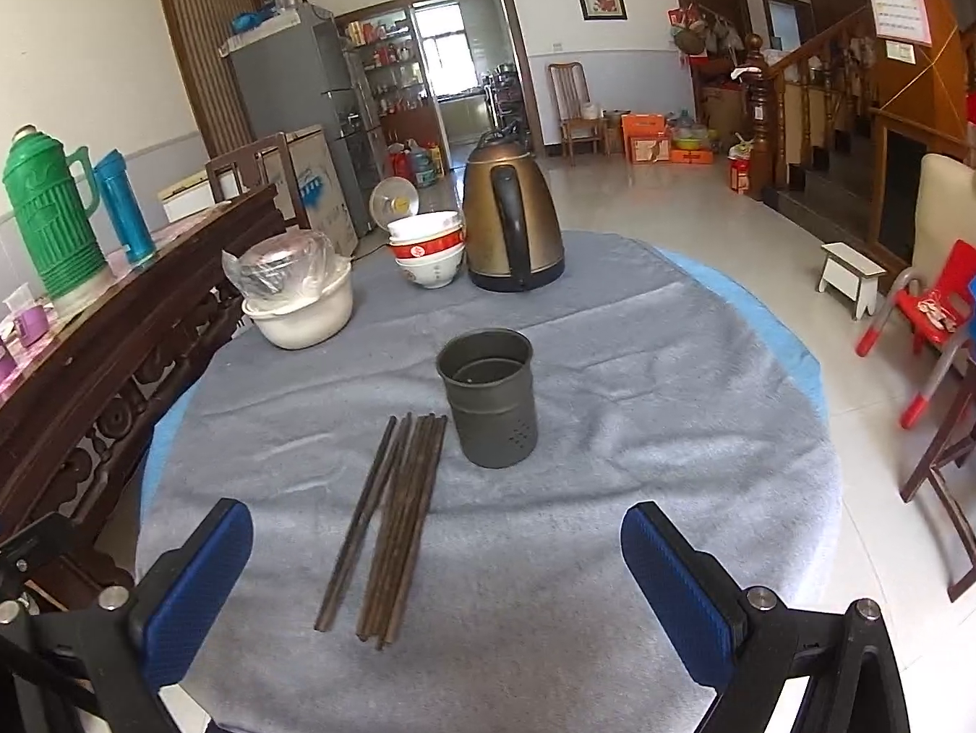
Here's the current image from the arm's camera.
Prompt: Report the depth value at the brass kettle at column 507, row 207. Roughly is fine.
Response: Around 52 centimetres

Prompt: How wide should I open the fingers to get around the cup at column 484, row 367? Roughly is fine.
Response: Around 7 centimetres

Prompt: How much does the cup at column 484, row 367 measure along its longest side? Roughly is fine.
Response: Around 12 centimetres

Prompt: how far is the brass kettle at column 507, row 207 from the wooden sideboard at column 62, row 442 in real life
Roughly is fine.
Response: Around 64 centimetres

